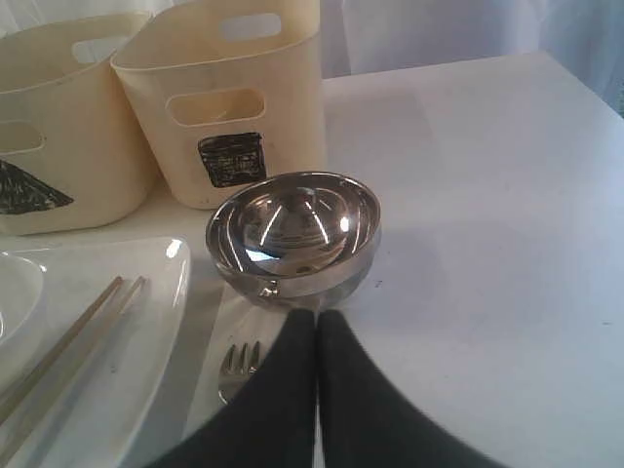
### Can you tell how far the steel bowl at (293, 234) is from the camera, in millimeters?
369 mm

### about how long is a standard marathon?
about 42 kilometres

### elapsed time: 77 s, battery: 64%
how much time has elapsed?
77 s

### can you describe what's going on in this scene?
it's a pale tabletop with a few kitchen-type things on it, including a round shiny bowl, some beige bins with cut-out handles and a white tray holding a pair of sticks. the tines of a fork show near the bottom, partly hidden by a dark shape sticking up into the view.

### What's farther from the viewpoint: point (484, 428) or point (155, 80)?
point (155, 80)

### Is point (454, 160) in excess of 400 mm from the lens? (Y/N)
Y

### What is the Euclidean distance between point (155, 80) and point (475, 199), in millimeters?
292 mm

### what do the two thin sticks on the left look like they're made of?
they look like they're made of wood.

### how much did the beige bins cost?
can't tell from a photo

